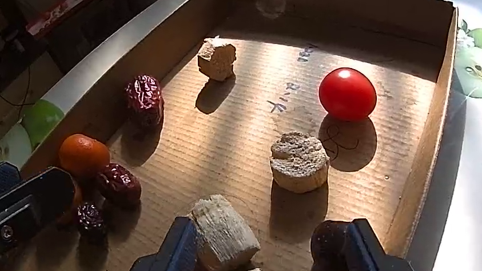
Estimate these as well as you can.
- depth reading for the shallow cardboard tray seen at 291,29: 26.8cm.
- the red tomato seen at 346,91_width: 3.1cm.
